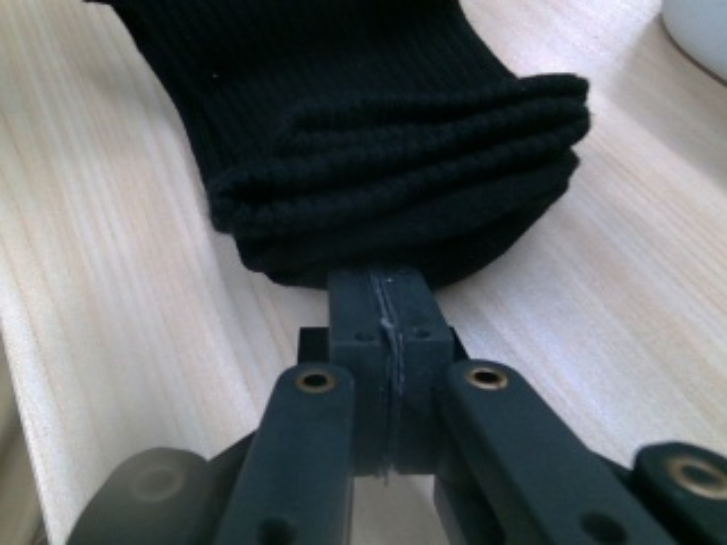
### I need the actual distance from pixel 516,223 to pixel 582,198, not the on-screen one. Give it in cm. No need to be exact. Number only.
4

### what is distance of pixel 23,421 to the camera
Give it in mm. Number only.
105

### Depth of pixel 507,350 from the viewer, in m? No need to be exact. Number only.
0.11

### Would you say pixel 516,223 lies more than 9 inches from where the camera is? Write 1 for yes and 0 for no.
0

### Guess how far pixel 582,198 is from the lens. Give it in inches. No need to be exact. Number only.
5

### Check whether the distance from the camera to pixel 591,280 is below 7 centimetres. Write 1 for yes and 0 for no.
0

